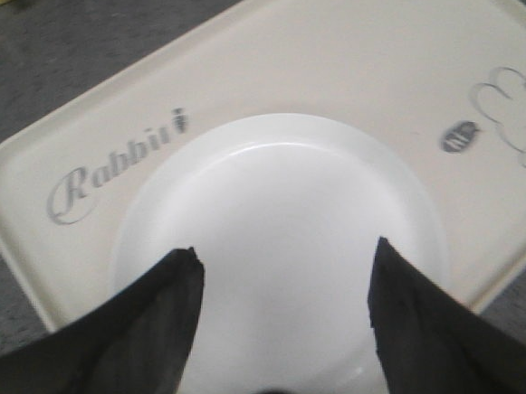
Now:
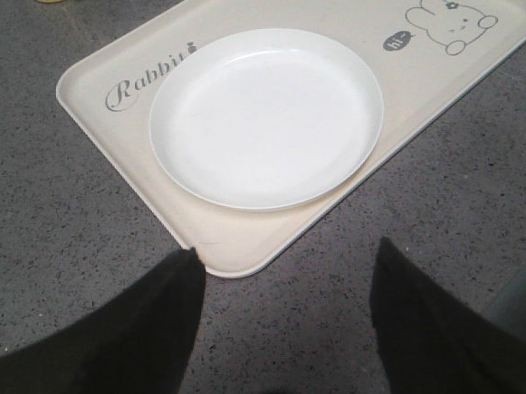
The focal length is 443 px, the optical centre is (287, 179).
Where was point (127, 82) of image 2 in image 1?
[82, 172]
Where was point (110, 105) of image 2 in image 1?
[56, 212]
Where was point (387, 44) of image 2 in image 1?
[446, 141]
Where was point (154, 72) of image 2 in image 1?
[123, 157]
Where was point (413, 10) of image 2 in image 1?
[482, 88]
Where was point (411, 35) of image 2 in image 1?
[478, 130]
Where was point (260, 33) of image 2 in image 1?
[278, 119]
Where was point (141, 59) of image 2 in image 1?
[105, 132]
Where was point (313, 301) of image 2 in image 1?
out of view
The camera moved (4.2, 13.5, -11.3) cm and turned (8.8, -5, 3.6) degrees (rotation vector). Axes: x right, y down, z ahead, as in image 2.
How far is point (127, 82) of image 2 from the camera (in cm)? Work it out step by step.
In image 1: (82, 172)
Lens distortion: small
Without the rotation = (82, 172) rotated by (-8.8, 5, -3.6) degrees = (127, 251)
Disparity in y = 251 - 82 = 169 px
Pixels from centre = 251 - 179 = 72 px
Depth = (focal length * move down - pixels from centre * move ahead) / disparity = (443 * 13.5 - 72 * (-11.3)) / 169 = (5980.5 - (-813.6)) / 169 = 6794.1 / 169 = 40.2 cm
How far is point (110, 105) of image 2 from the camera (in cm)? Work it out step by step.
In image 1: (56, 212)
Lens distortion: small
Without the rotation = (56, 212) rotated by (-8.8, 5, -3.6) degrees = (103, 292)
Disparity in y = 292 - 105 = 187 px
Pixels from centre = 292 - 179 = 113 px
Depth = (focal length * move down - pixels from centre * move ahead) / disparity = (443 * 13.5 - 113 * (-11.3)) / 187 = (5980.5 - (-1276.9)) / 187 = 7257.4 / 187 = 38.8 cm
